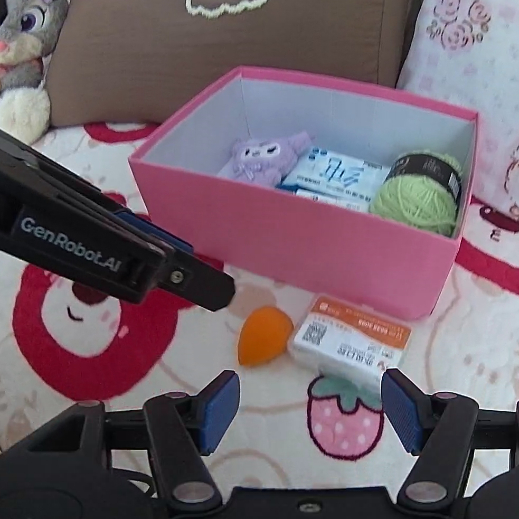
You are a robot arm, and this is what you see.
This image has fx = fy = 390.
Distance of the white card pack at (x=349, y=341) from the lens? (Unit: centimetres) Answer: 29.4 centimetres
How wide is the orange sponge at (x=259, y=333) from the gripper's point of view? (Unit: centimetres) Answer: 3.9 centimetres
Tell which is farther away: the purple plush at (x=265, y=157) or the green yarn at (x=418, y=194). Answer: the purple plush
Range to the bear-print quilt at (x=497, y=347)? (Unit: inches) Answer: 12.4 inches
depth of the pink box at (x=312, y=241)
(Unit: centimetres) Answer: 30.0 centimetres
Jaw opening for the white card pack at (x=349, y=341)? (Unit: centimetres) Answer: 5.6 centimetres
